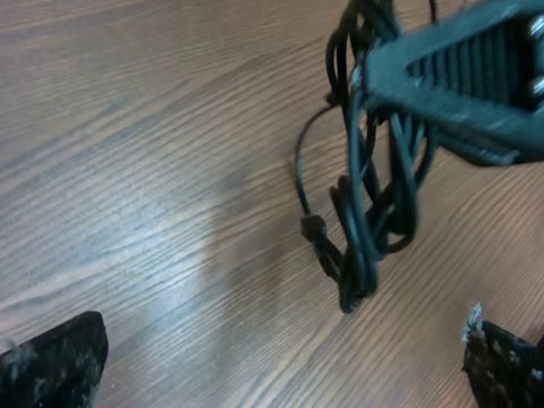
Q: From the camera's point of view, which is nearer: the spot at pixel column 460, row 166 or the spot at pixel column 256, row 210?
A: The spot at pixel column 256, row 210
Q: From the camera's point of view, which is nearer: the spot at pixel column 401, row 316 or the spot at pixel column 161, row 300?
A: The spot at pixel column 161, row 300
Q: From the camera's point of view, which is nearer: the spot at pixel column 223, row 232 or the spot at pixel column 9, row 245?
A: The spot at pixel column 9, row 245
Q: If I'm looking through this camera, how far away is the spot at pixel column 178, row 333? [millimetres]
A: 316mm
